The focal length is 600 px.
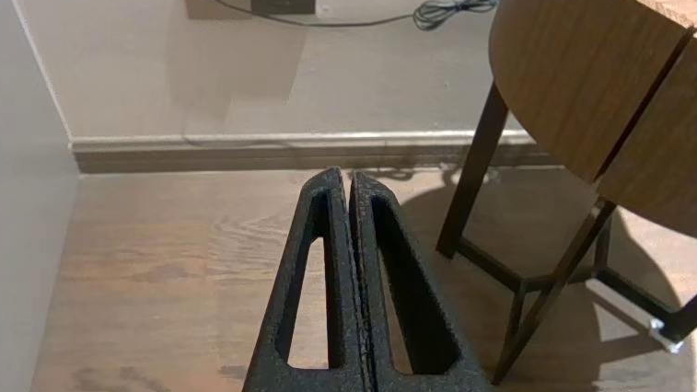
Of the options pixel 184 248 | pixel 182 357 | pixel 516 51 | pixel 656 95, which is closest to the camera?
pixel 656 95

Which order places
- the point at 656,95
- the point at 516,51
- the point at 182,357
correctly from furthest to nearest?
1. the point at 182,357
2. the point at 516,51
3. the point at 656,95

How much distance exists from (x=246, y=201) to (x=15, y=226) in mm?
375

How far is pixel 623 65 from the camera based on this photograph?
45.2cm

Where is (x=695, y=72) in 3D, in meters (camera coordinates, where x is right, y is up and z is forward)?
(0.224, 0.080, 0.415)

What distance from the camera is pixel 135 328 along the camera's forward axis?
2.841 ft

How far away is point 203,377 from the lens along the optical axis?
831 mm

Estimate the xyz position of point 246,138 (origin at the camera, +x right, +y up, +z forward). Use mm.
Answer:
(-179, 98, 1038)

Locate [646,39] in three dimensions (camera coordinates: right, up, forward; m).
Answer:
(0.200, 0.106, 0.430)

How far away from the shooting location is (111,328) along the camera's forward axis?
2.835 ft

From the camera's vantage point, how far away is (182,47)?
0.876 m

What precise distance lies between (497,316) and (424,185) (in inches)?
10.29

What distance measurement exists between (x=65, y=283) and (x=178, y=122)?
0.315 meters

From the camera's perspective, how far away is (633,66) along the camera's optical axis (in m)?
0.446

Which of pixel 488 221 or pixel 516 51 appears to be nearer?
pixel 516 51

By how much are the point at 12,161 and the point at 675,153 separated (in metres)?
0.753

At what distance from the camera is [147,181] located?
3.438ft

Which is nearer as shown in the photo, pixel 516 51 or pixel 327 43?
pixel 516 51

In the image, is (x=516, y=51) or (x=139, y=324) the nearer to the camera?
(x=516, y=51)

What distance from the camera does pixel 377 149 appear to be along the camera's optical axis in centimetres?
107.2

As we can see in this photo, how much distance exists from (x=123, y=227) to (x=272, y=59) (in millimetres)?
372

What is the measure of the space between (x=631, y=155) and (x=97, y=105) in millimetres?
783

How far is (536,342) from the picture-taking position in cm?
91.8
